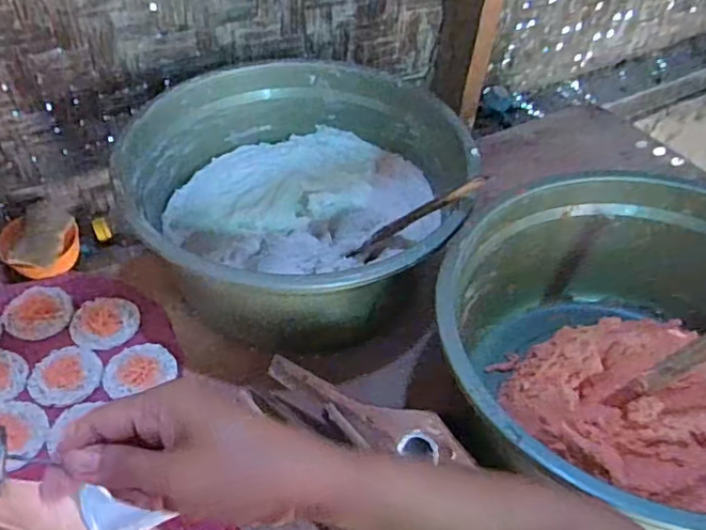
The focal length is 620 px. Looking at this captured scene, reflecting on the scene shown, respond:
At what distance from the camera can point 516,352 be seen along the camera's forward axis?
744 mm

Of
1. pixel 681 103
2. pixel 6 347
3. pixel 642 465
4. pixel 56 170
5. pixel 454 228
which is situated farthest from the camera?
pixel 681 103

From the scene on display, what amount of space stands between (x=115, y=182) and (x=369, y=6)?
0.53m

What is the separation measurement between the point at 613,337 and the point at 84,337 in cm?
61.6

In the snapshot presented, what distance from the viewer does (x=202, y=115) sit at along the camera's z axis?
33.87 inches

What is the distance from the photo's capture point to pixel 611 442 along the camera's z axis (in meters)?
0.56

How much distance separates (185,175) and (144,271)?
14.3 cm

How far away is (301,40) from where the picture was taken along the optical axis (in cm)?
100.2

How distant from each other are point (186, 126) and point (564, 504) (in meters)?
0.68

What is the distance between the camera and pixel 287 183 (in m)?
0.83

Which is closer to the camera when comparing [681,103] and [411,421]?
[411,421]

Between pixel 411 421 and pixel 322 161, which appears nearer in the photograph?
pixel 411 421

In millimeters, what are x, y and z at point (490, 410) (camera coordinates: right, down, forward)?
(111, 119, 486)

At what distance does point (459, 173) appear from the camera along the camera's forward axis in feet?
2.52

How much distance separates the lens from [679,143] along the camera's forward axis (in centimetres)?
149.0

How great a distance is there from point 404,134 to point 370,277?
0.35 metres

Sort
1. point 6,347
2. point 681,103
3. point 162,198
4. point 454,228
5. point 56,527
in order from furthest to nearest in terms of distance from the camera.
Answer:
point 681,103, point 162,198, point 6,347, point 454,228, point 56,527

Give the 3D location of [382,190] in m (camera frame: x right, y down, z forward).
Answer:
(0.040, -0.095, 0.848)

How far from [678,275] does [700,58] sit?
92.6 cm

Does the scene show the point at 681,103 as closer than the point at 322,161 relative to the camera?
No

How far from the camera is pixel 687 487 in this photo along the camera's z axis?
1.743ft

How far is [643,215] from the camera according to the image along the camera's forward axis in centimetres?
72.9

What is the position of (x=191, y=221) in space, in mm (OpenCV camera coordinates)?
(-207, -52, 801)
